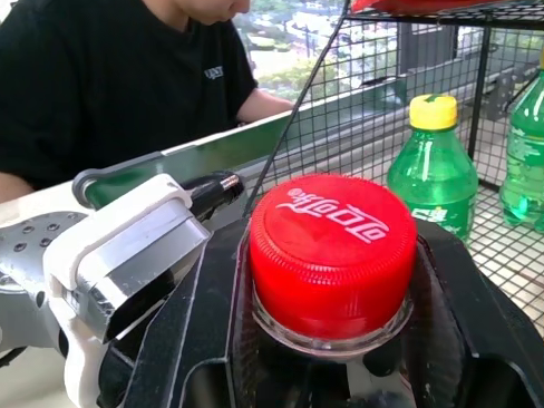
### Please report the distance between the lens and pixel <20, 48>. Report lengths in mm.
Approx. 647 mm

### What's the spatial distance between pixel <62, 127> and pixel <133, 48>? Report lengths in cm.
Approx. 17.4 cm

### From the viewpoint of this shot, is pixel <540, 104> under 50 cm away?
Yes

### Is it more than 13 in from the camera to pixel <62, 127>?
Yes

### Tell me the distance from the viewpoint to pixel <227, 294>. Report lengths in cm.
Approx. 6.7 cm

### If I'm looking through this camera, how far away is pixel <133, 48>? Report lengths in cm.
Approx. 74.0 cm

